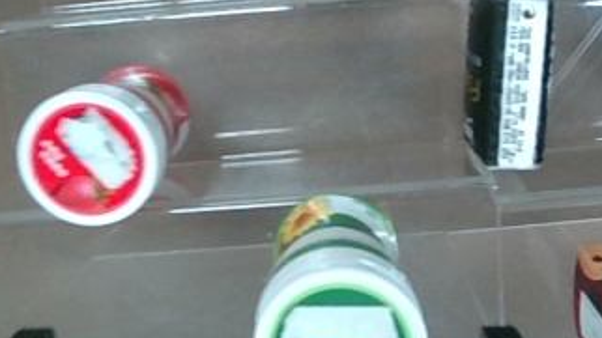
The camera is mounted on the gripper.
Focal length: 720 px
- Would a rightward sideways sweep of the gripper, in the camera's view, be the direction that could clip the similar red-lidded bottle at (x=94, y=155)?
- No.
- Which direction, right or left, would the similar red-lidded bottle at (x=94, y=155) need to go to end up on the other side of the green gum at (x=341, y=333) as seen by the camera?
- Right.
